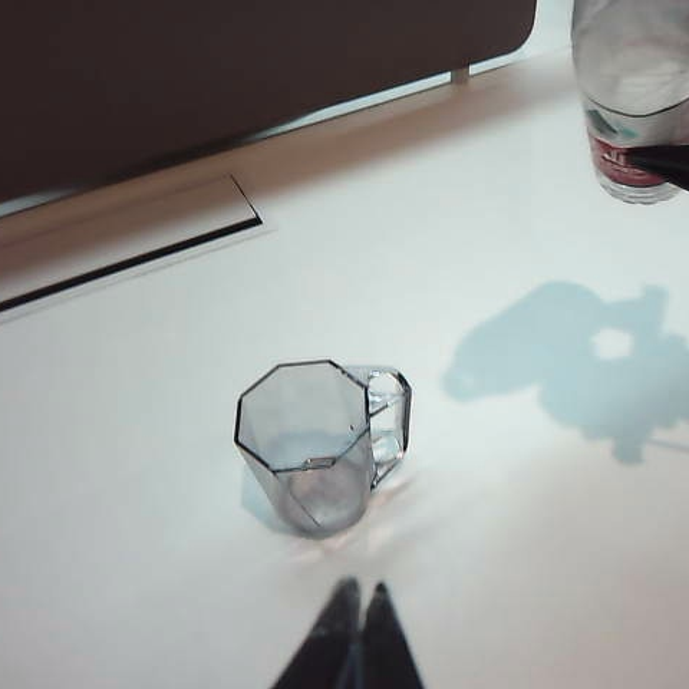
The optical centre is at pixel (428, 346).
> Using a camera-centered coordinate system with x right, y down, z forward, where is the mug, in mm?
(-75, 57, 458)
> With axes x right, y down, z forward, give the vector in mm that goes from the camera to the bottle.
(96, -127, 287)
